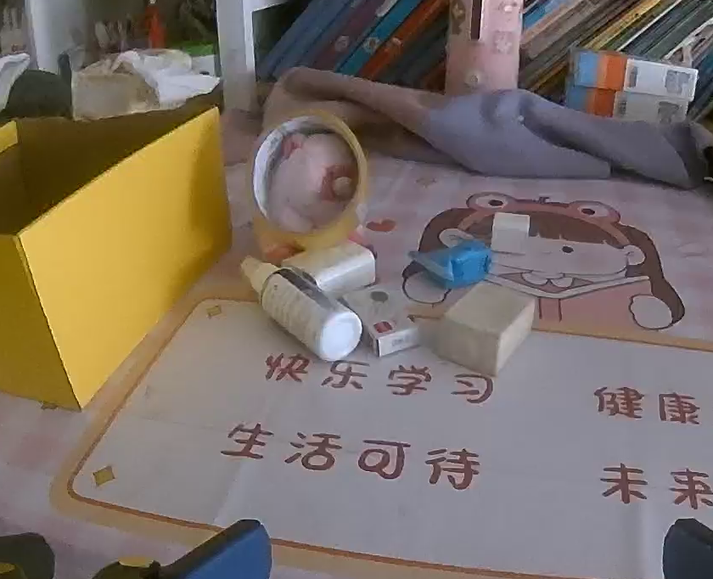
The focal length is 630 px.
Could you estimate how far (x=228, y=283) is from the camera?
1.552 ft

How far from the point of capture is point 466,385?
36.1 cm

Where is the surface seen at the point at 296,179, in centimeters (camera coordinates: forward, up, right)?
(43.3, 7.6, -4.2)

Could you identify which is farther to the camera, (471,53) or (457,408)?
(471,53)

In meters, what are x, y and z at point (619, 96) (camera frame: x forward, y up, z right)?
(0.667, 0.233, 0.293)

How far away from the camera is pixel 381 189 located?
0.608 m

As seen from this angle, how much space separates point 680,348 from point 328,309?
0.231 m

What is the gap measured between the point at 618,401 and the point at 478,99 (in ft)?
1.296

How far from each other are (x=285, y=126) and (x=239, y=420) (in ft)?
0.669

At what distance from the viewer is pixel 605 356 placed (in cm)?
37.7

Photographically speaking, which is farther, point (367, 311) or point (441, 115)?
point (441, 115)

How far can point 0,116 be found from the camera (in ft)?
2.536

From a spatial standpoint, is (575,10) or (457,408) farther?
(575,10)

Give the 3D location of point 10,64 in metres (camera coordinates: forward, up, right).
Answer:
(0.789, 0.339, -0.515)

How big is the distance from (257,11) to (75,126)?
35.7cm

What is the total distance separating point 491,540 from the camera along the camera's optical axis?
0.267m

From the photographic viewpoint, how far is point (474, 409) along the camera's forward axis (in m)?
0.343

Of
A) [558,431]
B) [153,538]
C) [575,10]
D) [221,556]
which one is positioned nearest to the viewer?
[221,556]

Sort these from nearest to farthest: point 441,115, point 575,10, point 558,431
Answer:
point 558,431 → point 441,115 → point 575,10

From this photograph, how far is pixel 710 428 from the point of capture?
1.033 ft

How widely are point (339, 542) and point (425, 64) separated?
65.0 centimetres

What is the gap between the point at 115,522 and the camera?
289 millimetres

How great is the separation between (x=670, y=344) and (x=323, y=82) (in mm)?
479
